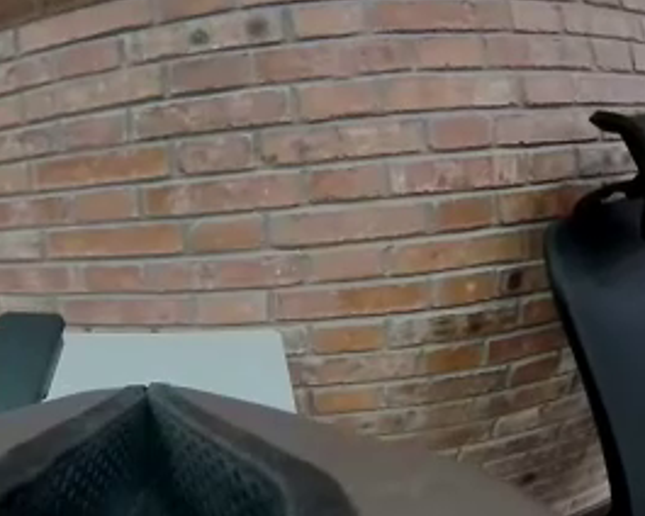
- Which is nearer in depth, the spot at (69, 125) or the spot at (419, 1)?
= spot at (69, 125)
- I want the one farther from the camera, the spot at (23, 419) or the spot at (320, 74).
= spot at (320, 74)
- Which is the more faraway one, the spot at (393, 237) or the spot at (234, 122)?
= spot at (393, 237)
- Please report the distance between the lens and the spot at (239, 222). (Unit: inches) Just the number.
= 21.2
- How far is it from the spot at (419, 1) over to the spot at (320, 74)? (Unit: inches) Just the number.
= 7.8
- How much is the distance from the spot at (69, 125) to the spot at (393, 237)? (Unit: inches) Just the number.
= 20.8
